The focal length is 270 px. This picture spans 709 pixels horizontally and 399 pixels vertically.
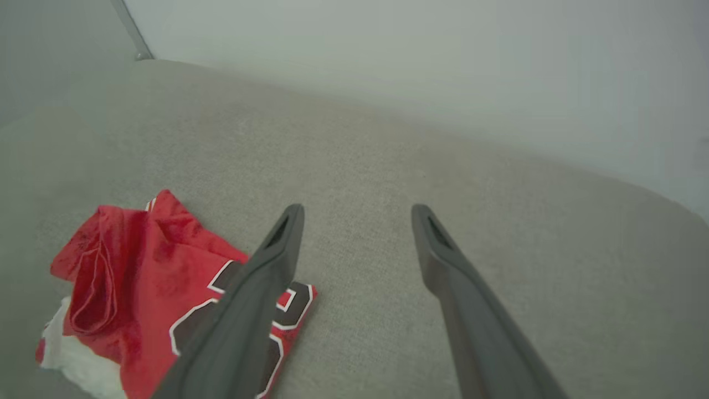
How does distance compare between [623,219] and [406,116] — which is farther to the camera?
[406,116]

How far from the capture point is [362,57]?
1.871 ft

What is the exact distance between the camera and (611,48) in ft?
1.264

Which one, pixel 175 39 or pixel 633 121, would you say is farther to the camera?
pixel 175 39

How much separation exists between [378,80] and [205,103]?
0.347 m

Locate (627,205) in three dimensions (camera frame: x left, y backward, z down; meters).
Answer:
(-0.354, -0.333, 0.014)

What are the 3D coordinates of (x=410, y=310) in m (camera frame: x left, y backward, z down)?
(-0.051, -0.238, 0.102)

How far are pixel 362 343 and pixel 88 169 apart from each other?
0.412 meters

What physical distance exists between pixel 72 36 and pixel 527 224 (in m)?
1.185

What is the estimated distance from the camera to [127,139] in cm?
38.7

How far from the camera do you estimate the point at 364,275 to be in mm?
257

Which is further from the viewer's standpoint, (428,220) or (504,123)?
(504,123)

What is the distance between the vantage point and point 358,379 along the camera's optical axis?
20.8 cm

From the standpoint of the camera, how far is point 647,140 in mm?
441

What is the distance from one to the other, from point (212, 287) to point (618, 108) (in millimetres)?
635

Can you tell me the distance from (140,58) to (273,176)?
0.958 m

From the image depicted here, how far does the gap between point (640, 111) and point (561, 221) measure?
0.306 metres

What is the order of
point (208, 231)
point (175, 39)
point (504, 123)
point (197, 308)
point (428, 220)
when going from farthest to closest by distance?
point (175, 39)
point (504, 123)
point (208, 231)
point (197, 308)
point (428, 220)

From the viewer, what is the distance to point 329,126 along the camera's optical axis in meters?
0.412

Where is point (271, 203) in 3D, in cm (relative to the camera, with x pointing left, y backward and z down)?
(9.3, -30.9, 1.0)

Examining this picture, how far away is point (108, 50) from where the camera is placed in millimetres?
818

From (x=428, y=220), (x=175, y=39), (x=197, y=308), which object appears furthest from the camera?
(x=175, y=39)

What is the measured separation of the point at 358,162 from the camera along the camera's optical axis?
1.165ft
